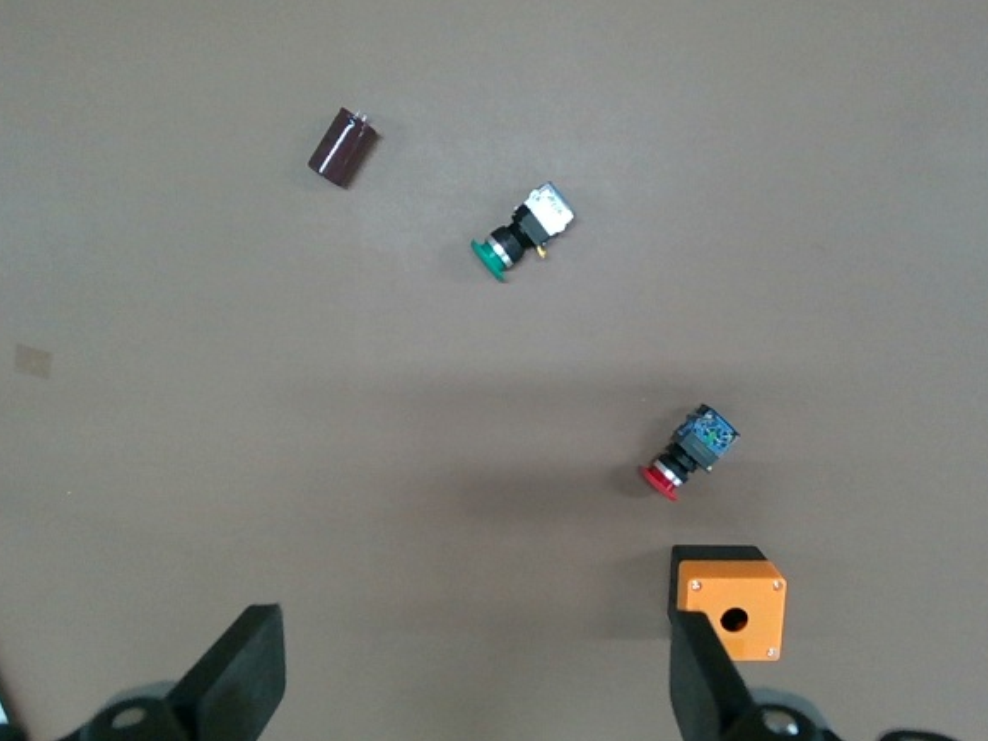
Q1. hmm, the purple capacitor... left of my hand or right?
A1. To line up with the purple capacitor, the gripper must shift left.

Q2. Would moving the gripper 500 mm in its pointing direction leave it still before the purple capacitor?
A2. no

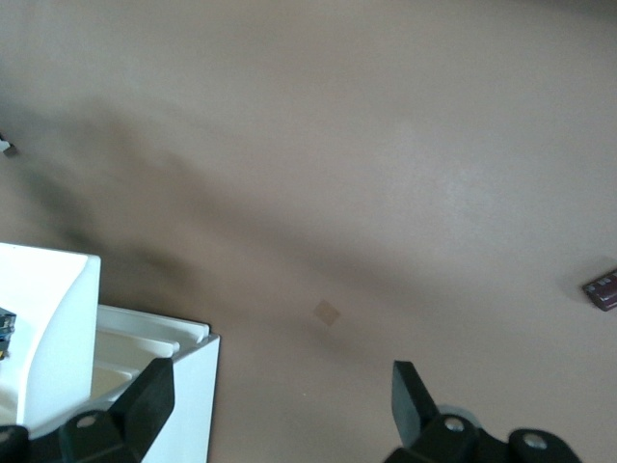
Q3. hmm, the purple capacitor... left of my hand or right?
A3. To line up with the purple capacitor, the gripper must shift right.

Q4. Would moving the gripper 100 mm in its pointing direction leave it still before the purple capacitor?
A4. yes

